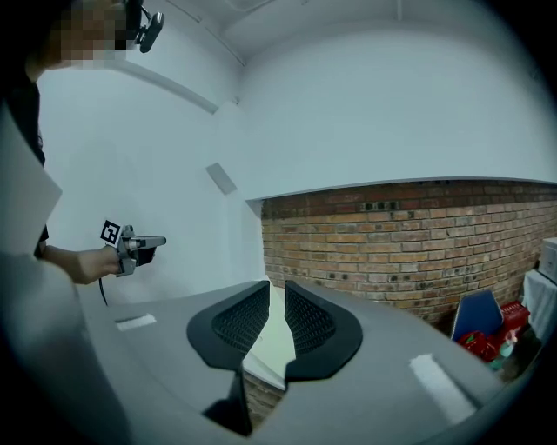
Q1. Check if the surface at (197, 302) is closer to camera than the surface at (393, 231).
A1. yes

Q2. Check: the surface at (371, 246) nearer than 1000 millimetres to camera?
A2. yes

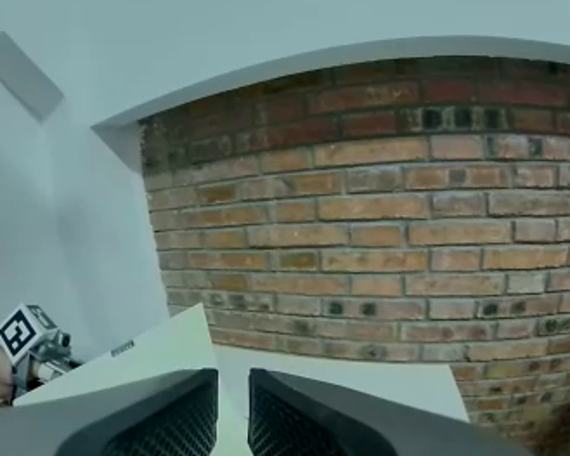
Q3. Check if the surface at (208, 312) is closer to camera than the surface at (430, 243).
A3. no

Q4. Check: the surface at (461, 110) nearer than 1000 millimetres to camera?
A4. yes

